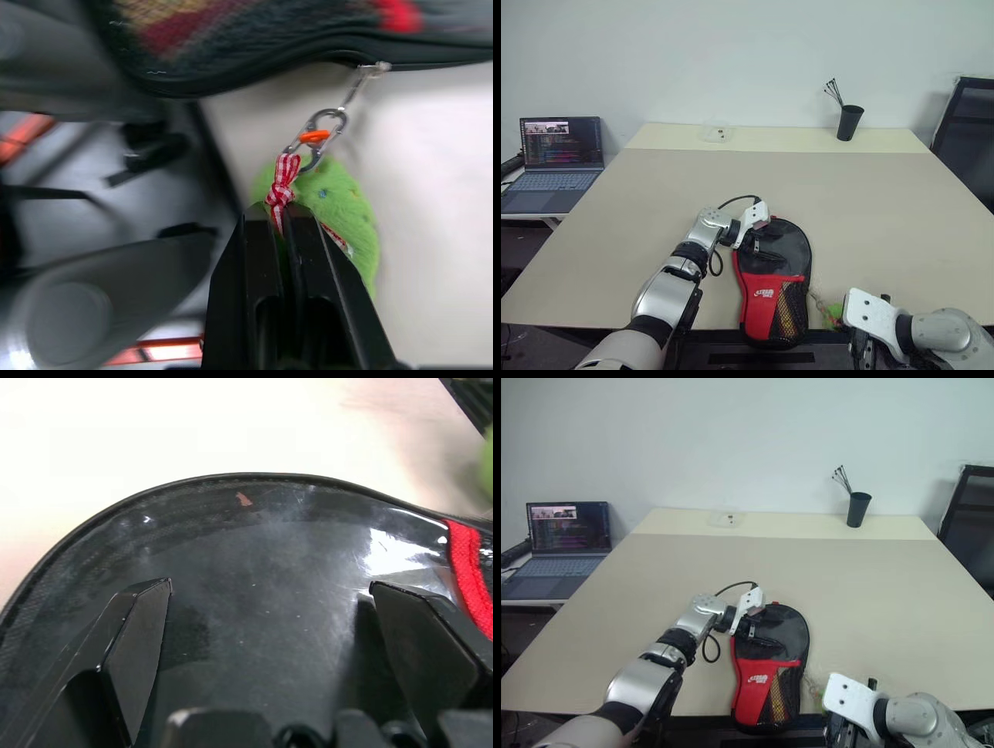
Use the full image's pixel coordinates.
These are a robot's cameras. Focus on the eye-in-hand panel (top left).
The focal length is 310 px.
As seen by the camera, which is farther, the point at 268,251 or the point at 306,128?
the point at 306,128

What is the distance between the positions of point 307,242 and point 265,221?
0.51 inches

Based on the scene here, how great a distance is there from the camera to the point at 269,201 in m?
0.092

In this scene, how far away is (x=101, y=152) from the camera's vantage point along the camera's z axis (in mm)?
820

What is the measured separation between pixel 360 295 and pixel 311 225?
0.068 feet

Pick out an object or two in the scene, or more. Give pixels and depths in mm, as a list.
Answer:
- small clip (317, 134): 112 mm
- green tag (343, 208): 104 mm

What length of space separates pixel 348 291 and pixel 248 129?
0.077m

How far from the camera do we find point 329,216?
101 millimetres

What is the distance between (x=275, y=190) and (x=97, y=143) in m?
0.840

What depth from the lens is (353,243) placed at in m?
0.104

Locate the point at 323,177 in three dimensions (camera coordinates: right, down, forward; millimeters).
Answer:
(29, -3, 112)

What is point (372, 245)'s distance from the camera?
110mm

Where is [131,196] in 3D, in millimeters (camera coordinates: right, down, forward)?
(-309, 31, 815)

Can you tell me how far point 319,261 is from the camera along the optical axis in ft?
0.220

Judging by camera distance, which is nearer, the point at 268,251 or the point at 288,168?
the point at 268,251

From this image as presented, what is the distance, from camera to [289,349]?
0.208 ft

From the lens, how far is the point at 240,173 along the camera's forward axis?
0.399 ft
